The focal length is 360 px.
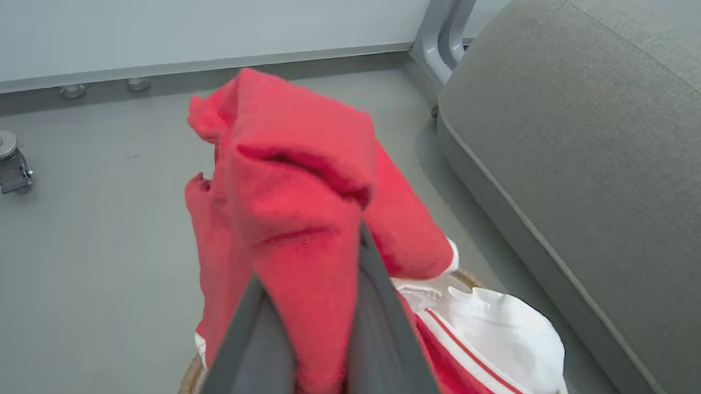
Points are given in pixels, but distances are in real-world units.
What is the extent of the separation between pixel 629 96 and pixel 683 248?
15.6cm

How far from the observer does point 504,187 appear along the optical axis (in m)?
0.508

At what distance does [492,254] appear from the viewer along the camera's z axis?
554 mm

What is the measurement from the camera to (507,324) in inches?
12.19

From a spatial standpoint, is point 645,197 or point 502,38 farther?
point 502,38

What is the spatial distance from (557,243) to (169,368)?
470mm

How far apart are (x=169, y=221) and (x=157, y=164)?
3.85 inches

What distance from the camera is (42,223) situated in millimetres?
385

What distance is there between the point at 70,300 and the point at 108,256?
6.0 cm

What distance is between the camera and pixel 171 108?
0.551 m

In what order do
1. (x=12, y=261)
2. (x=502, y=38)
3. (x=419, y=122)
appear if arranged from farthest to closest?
(x=419, y=122) → (x=502, y=38) → (x=12, y=261)

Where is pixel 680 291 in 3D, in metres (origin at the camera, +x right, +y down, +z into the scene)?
(0.318, 0.091, 0.365)

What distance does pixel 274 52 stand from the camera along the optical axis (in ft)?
2.203

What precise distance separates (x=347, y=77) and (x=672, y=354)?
0.635 m

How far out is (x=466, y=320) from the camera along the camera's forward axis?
0.315m

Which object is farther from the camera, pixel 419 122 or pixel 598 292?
pixel 419 122

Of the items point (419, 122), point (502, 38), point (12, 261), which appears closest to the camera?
point (12, 261)

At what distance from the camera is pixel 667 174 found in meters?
0.363

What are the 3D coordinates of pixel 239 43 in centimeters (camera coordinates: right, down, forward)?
(-19.6, -27.4, 62.3)

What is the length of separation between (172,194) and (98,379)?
23.3cm

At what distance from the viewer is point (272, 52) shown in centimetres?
66.9

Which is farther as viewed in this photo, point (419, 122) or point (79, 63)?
point (419, 122)

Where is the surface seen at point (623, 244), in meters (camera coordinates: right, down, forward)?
(0.288, 0.050, 0.402)
